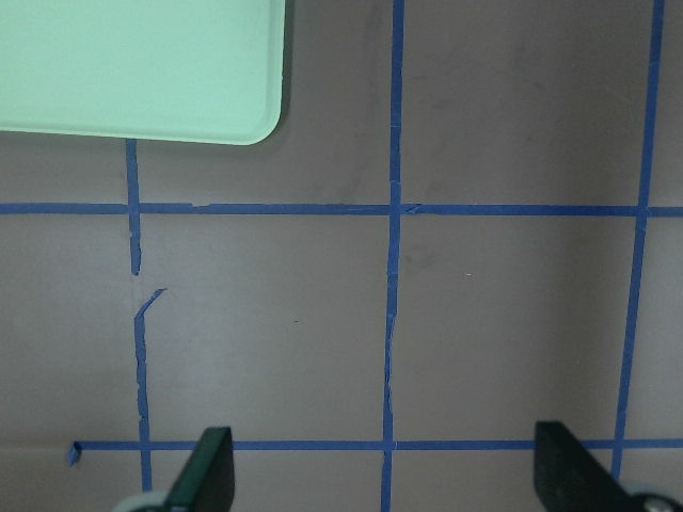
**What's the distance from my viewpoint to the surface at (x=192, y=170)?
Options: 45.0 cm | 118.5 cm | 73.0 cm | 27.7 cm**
45.0 cm

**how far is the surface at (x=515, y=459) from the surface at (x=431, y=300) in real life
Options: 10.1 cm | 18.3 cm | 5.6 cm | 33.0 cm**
18.3 cm

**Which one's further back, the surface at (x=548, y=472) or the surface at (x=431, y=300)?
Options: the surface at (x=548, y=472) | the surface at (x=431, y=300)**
the surface at (x=431, y=300)

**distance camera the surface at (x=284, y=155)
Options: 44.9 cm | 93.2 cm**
44.9 cm

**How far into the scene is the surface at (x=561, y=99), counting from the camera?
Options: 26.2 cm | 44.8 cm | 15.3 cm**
44.8 cm

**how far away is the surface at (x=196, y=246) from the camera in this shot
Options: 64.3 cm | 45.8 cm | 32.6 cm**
45.8 cm

